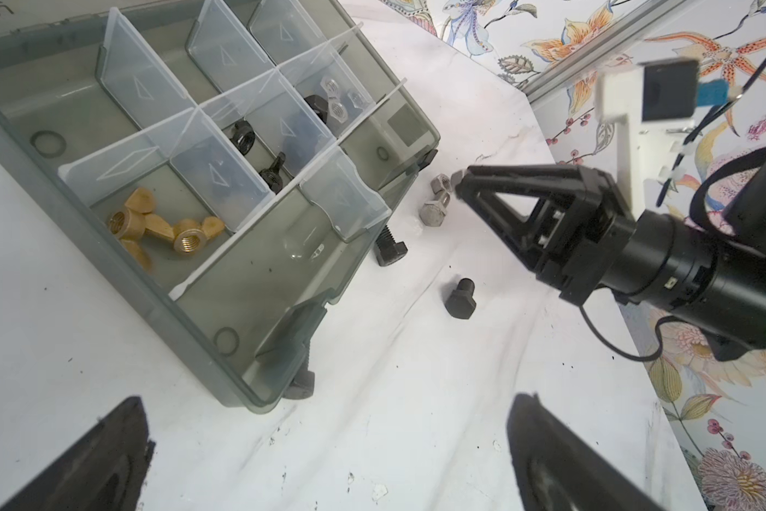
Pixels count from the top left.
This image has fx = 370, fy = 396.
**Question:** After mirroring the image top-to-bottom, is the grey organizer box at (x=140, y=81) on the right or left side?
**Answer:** Left

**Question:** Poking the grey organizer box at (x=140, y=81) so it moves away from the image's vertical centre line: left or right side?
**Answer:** Right

